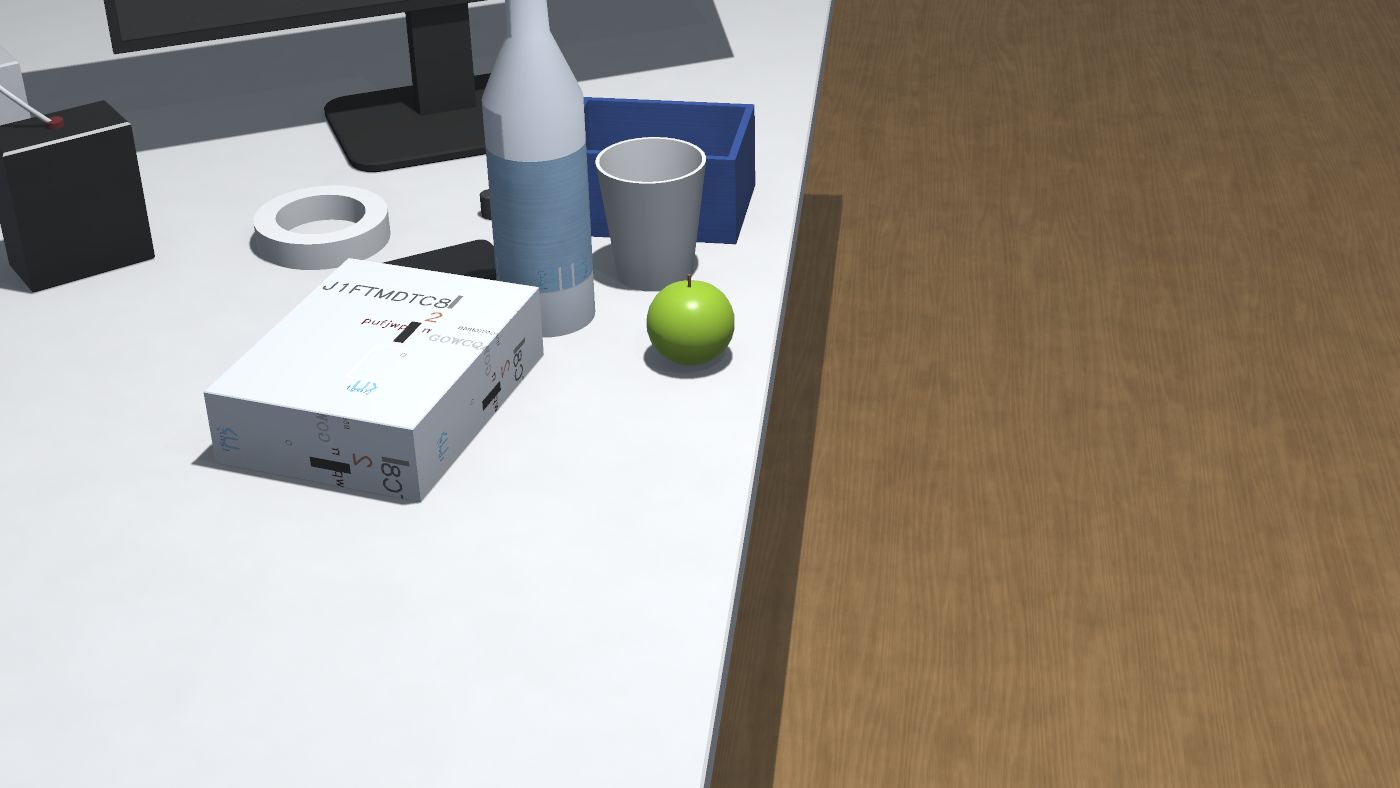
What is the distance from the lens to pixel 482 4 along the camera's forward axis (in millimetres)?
2221

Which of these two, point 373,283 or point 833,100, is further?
point 833,100

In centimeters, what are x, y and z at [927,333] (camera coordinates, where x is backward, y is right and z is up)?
(-337.5, 37.8, 10.1)

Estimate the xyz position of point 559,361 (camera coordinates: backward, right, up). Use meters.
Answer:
(-1.553, -0.107, 0.025)

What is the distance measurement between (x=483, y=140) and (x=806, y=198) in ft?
6.513

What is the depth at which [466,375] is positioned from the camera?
143.0 centimetres

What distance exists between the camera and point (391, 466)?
1.384 meters

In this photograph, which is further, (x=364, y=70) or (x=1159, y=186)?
(x=1159, y=186)

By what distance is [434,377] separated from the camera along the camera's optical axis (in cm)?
141.8

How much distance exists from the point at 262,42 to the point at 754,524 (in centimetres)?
109.5

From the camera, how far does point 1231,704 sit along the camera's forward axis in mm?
2551

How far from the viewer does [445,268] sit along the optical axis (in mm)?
1671

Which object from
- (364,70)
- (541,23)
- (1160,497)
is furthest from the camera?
(1160,497)

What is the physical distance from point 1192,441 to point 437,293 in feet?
5.970

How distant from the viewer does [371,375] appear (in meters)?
1.423

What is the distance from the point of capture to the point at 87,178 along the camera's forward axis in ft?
5.413

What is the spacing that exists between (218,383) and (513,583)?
0.274 m

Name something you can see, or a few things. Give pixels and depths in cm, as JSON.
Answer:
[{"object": "box", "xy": [377, 378], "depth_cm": 141.9}]
